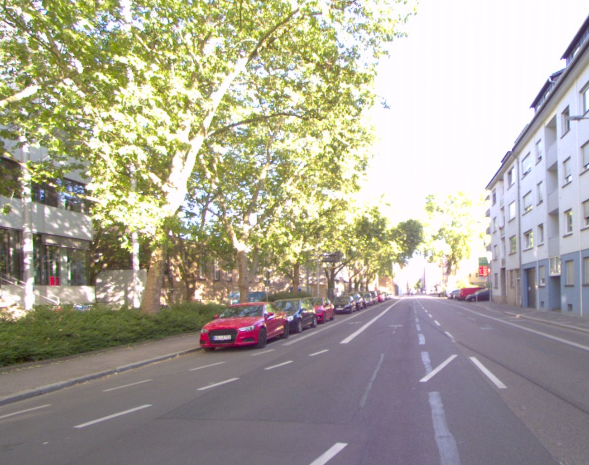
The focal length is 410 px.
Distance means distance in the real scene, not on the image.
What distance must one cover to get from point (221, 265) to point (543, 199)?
41.2m

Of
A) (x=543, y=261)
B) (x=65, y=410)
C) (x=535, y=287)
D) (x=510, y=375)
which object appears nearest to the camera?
(x=510, y=375)

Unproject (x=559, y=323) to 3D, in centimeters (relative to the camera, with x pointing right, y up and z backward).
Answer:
(1164, -389, -1563)

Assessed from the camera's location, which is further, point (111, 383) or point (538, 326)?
point (538, 326)

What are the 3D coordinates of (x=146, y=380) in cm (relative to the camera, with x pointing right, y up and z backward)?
(-306, -328, -977)

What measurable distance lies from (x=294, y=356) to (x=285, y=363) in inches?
38.8

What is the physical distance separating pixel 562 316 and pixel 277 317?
14.8m

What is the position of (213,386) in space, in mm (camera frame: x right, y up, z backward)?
(-1455, -2979, -8261)

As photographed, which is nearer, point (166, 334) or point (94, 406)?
point (94, 406)

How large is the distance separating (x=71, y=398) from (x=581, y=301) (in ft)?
66.9

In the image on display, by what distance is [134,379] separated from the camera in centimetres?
1000

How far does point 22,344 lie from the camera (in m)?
11.3

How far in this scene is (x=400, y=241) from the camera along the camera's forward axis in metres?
56.5

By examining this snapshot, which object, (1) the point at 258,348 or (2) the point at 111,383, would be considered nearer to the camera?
(2) the point at 111,383

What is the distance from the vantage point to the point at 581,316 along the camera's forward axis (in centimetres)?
1754

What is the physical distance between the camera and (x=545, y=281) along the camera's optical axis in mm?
24182

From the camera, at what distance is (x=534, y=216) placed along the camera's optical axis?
25886 millimetres

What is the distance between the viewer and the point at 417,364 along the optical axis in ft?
28.7

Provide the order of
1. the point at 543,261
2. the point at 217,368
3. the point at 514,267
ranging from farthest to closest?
the point at 514,267
the point at 543,261
the point at 217,368

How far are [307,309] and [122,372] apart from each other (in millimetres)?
9443

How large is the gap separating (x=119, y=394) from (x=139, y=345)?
253 inches

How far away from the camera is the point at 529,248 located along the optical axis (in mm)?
27806

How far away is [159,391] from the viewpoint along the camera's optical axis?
327 inches
